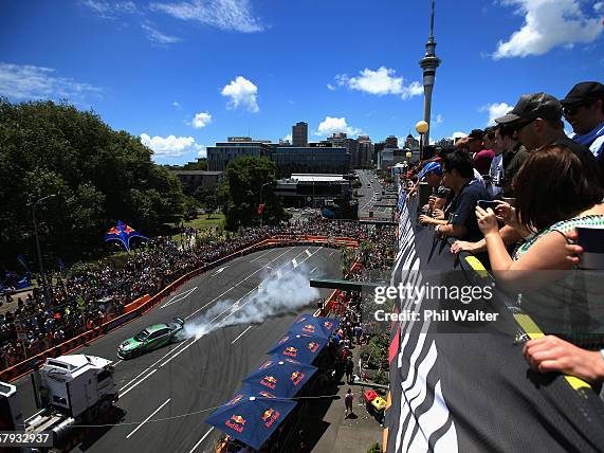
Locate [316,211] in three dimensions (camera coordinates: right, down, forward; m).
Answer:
(3.17, -3.29, 74.93)

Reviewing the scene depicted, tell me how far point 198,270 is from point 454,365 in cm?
2968

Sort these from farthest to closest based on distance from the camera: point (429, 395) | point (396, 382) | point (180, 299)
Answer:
1. point (180, 299)
2. point (396, 382)
3. point (429, 395)

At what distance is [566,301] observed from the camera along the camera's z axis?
153cm

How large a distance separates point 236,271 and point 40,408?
1913cm

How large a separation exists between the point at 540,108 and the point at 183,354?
17116 mm

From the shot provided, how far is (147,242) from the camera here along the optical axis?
39294mm

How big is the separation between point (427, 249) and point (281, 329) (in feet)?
55.2

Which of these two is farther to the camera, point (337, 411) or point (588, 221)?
point (337, 411)

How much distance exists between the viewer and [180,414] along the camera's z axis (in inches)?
481

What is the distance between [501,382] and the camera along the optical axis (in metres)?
1.42

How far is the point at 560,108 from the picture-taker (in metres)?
2.97

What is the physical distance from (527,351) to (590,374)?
186 mm

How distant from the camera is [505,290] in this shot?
5.75ft

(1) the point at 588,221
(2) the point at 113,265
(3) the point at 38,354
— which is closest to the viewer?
(1) the point at 588,221

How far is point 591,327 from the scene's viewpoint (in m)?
1.45

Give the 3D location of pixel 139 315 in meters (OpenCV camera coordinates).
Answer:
(-10.04, 5.51, 21.45)

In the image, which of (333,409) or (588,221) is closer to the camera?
(588,221)

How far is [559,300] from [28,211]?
3517 centimetres

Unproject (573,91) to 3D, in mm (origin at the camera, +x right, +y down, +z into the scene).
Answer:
(2446, -1213, 3119)

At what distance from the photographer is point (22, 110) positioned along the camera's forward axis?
32710 mm

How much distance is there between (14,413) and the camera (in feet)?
29.9

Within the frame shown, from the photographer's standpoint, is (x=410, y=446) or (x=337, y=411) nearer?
(x=410, y=446)
